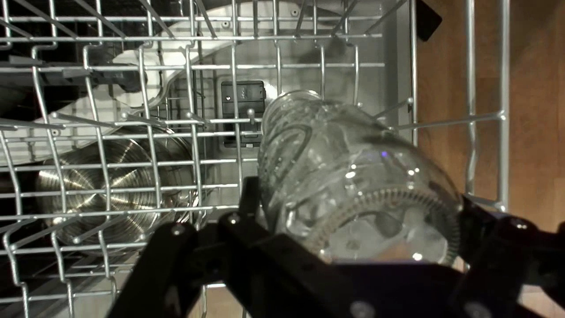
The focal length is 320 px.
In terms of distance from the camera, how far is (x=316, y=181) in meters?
0.126

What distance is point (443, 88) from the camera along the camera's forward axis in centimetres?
93.1

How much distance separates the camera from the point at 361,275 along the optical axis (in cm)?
9.2

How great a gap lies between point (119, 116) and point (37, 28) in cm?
10.7

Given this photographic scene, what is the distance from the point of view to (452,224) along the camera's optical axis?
129 mm

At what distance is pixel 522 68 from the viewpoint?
945 mm

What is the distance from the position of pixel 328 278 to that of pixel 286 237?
0.85 inches

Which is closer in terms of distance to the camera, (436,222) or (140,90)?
(436,222)

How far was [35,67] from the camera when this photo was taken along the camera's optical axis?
277 millimetres

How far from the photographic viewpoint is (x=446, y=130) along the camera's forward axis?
0.937 meters

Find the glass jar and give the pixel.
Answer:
(344, 149)

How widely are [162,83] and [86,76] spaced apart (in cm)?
7.4

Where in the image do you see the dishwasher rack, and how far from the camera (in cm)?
(504, 57), 18.6 cm

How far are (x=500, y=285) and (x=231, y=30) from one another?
1.095 feet

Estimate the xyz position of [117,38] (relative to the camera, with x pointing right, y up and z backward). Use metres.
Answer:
(-0.160, 0.116, -0.310)

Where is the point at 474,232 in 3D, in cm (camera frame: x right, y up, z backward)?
(7.4, -2.8, -12.6)

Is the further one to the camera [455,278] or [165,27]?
[165,27]

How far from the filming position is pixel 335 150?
0.437 feet
